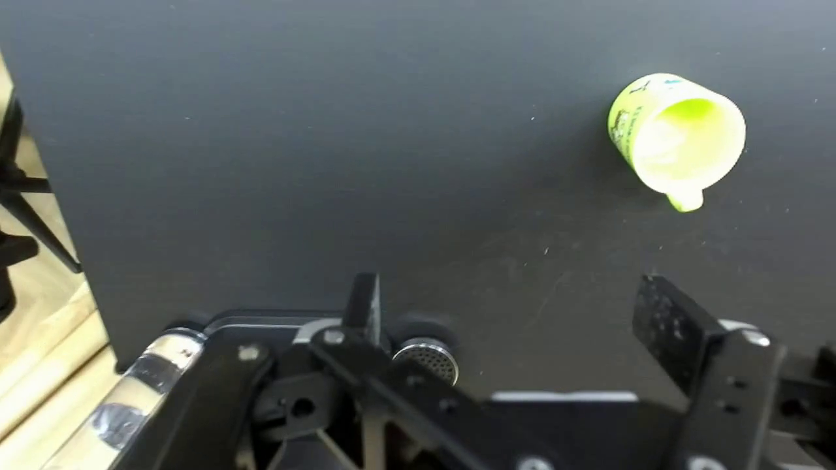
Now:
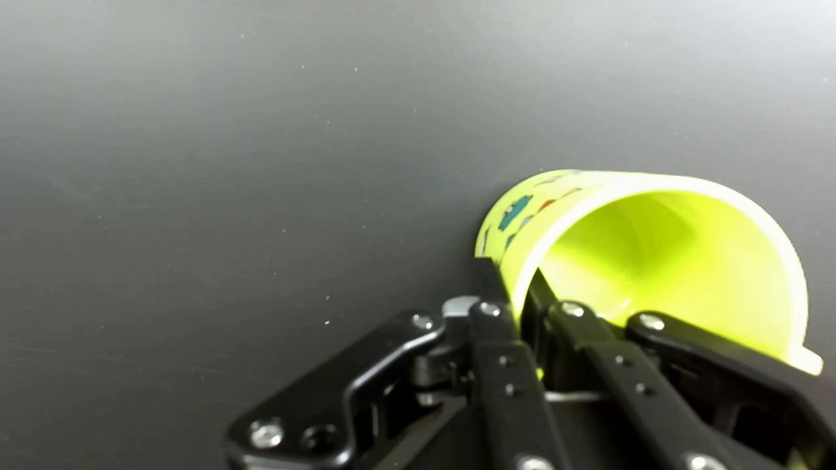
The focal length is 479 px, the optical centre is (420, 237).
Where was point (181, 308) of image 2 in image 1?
[460, 116]
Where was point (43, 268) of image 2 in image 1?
[393, 101]
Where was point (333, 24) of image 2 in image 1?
out of view
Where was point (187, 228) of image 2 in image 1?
[464, 75]
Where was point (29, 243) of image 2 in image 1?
[386, 89]
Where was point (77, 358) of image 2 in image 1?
[409, 145]
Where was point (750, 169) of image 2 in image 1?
[766, 19]
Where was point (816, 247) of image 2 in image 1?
[798, 60]
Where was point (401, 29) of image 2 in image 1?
out of view
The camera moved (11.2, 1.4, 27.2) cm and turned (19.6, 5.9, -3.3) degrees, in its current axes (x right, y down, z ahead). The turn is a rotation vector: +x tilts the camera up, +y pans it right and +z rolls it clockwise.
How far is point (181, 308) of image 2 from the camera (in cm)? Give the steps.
In image 1: (460, 116)
Lens distortion: small
With the camera's turn undone = (460, 116) rotated by (-19.6, -5.9, 3.3) degrees = (412, 284)
Disparity in x = 412 − 181 = 231 px
Pixels from centre = 412 − 420 = -8 px
Depth = (focal length × move right − pixels from centre × move ahead) / disparity = (479 × 11.2 − (-8) × 27.2) / 231 = (5364.8 − (-217.6)) / 231 = 5582.4 / 231 = 24.2 cm
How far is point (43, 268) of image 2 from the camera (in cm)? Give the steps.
In image 1: (393, 101)
Lens distortion: small
With the camera's turn undone = (393, 101) rotated by (-19.6, -5.9, 3.3) degrees = (348, 265)
Disparity in x = 348 − 43 = 305 px
Pixels from centre = 348 − 420 = -72 px
Depth = (focal length × move right − pixels from centre × move ahead) / disparity = (479 × 11.2 − (-72) × 27.2) / 305 = (5364.8 − (-1958.4)) / 305 = 7323.2 / 305 = 24.0 cm
